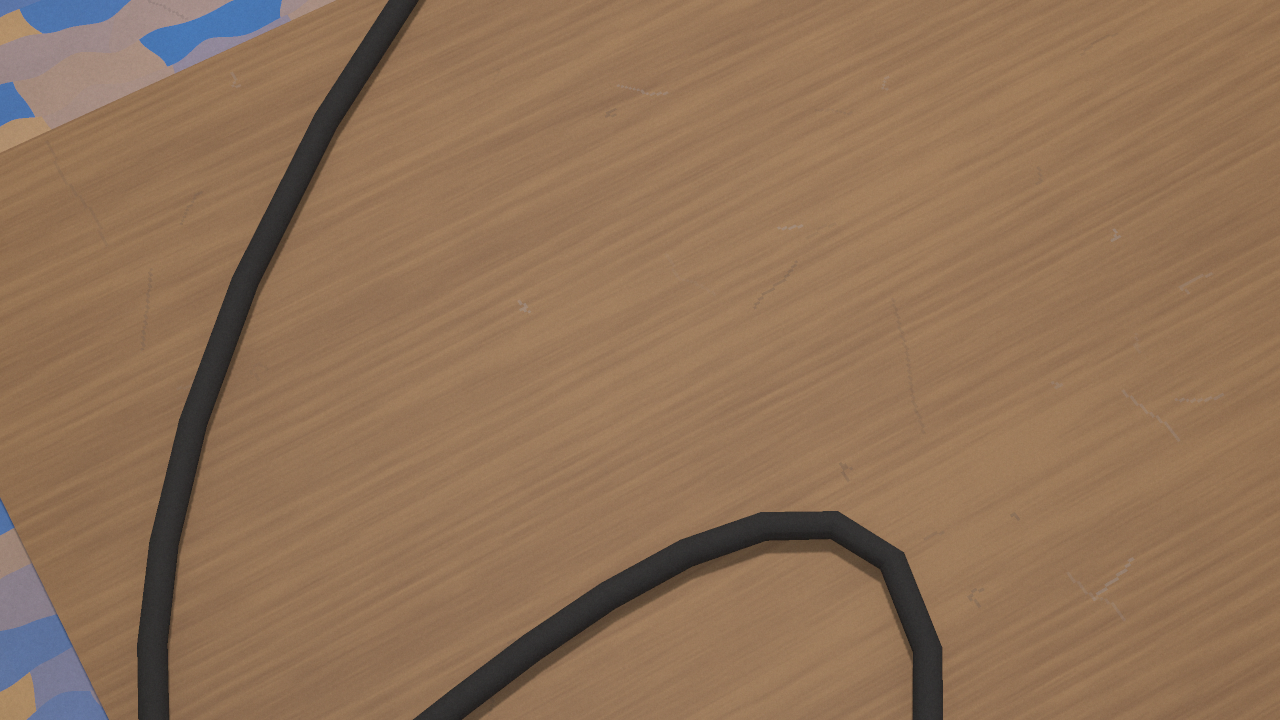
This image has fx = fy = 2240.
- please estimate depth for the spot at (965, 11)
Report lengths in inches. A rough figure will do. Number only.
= 17
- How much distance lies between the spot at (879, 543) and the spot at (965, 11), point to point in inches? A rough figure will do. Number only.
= 5
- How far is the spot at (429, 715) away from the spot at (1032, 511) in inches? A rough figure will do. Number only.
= 4
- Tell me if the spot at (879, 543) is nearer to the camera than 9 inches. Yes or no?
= No.
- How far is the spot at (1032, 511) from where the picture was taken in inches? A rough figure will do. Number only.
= 15
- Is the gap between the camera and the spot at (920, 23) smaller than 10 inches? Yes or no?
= No.
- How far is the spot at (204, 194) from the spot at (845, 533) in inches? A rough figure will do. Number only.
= 5
